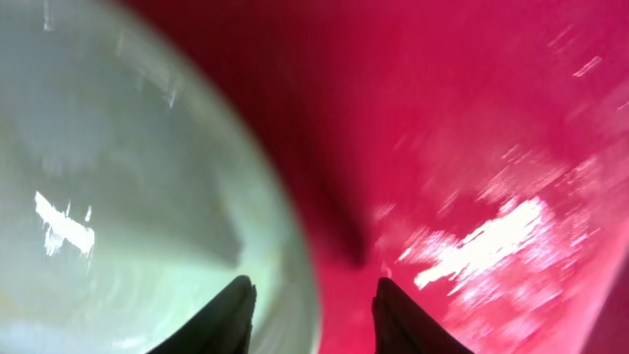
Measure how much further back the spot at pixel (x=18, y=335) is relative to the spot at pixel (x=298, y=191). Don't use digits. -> Thirty-two millimetres.
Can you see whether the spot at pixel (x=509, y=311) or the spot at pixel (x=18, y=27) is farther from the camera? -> The spot at pixel (x=509, y=311).
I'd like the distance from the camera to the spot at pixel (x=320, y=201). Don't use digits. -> Ninety-six millimetres.
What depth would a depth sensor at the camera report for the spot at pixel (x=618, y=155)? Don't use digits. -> Eighty-eight millimetres.
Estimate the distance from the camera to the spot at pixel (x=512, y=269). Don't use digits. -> One hundred five millimetres.
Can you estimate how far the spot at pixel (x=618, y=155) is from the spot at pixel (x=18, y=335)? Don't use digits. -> Two hundred seventeen millimetres.
